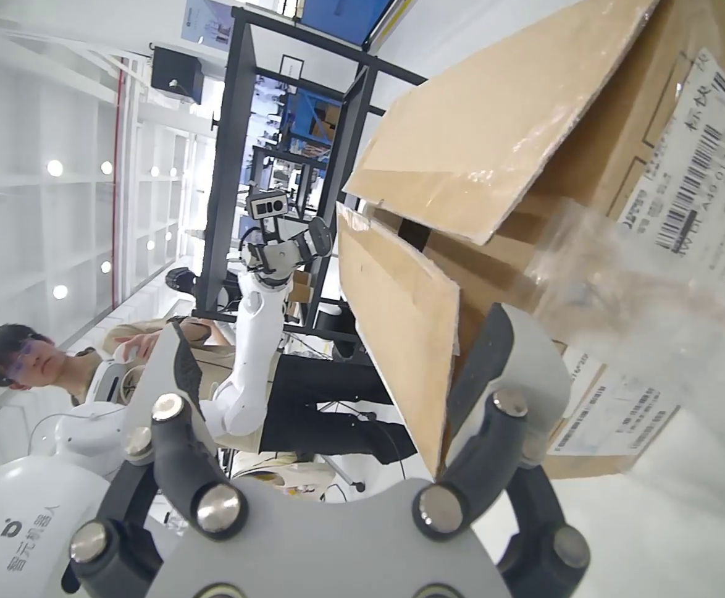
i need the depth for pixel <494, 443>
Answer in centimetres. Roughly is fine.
7 centimetres
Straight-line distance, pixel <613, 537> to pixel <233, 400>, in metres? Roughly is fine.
0.63 metres
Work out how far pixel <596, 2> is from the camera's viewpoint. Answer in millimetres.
117 millimetres
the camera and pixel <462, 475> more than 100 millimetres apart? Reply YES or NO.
NO
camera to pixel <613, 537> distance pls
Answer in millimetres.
217 millimetres
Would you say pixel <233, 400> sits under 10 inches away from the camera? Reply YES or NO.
NO
